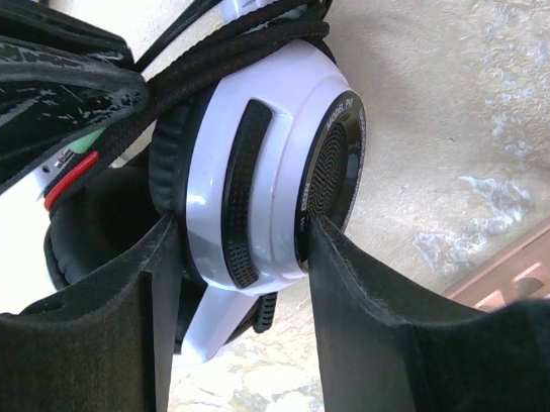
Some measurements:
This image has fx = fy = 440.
Suppose someone exchanges the positions of the round padded earcup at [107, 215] and the headphones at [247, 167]; where would the round padded earcup sit relative to the headphones in the photo, left or right?
Right.
Sweeping the gripper from the image's right edge toward its left edge, which object does it meet first, the round padded earcup or the headphones?
The headphones.
